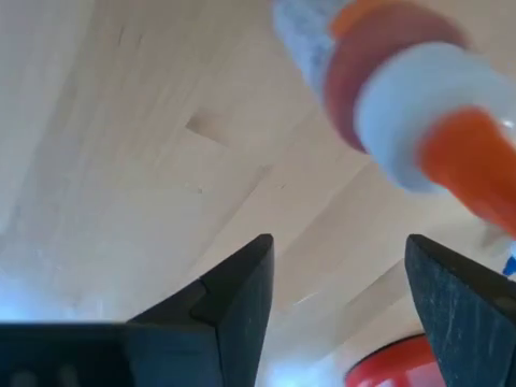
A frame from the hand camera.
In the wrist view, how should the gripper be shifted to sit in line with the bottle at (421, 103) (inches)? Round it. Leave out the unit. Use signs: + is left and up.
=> +0, +2
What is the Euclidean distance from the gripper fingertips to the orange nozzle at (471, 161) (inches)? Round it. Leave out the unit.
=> 2
